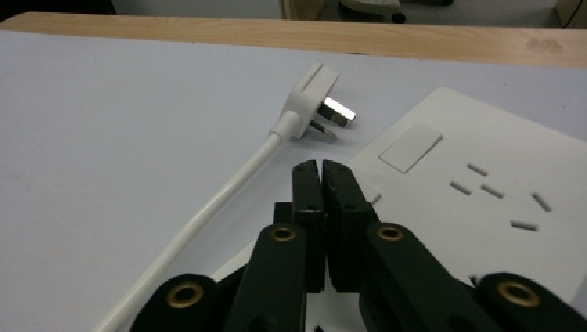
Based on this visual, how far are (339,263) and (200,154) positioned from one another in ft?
0.43

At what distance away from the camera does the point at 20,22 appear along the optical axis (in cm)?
44.1

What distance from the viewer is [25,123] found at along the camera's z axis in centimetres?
23.0

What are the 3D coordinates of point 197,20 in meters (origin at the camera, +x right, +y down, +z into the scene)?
(-0.118, -0.180, 0.370)

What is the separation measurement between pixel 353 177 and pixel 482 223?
0.05m

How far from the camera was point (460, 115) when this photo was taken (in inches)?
5.59

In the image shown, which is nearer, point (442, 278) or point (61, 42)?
point (442, 278)

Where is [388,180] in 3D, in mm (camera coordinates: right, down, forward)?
(39, 6, 123)

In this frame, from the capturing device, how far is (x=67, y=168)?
190 millimetres

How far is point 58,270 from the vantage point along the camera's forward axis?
14.3 centimetres

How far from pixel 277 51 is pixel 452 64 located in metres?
0.13

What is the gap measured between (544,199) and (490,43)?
0.685 feet

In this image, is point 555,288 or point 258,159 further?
point 258,159

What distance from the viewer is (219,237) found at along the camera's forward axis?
144 mm

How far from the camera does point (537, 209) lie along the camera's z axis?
0.11 meters

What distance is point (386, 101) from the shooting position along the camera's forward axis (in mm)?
193

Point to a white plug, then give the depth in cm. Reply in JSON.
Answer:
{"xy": [314, 100], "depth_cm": 15.5}
